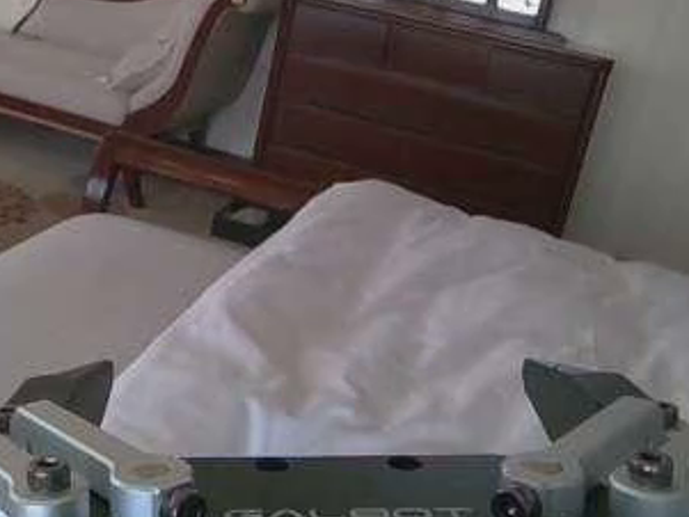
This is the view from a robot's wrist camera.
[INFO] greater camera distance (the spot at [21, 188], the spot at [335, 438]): the spot at [21, 188]
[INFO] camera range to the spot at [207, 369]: 2.9 ft
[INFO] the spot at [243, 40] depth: 10.5 ft
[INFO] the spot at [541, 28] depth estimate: 11.2 ft
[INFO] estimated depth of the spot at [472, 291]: 4.3 ft
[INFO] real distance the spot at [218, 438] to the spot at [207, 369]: 0.3 ft
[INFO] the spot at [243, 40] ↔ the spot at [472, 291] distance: 7.0 ft
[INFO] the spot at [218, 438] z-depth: 2.6 ft
